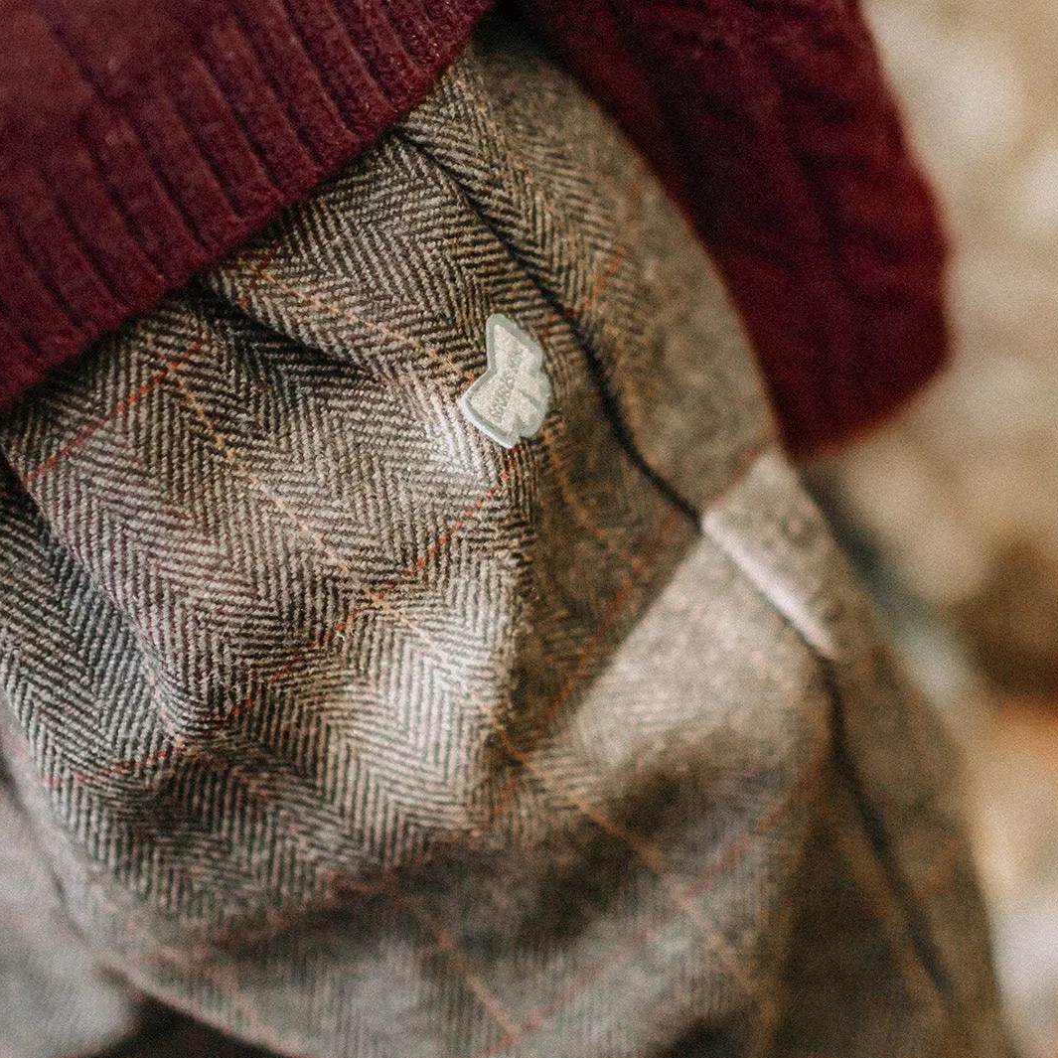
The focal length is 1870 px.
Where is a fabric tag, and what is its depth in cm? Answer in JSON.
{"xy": [510, 385], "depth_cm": 32.3}
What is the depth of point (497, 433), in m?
0.321
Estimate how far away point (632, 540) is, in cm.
35.7
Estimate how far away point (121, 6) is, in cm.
27.7
